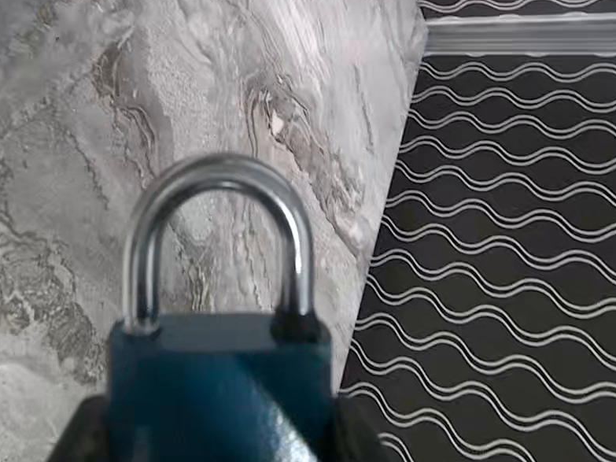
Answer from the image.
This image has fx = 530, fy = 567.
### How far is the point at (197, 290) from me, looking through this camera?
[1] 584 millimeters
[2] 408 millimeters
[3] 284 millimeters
2

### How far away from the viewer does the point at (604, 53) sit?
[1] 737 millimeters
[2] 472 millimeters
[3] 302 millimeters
1

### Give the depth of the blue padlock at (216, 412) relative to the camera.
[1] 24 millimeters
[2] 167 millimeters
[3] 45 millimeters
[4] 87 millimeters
4

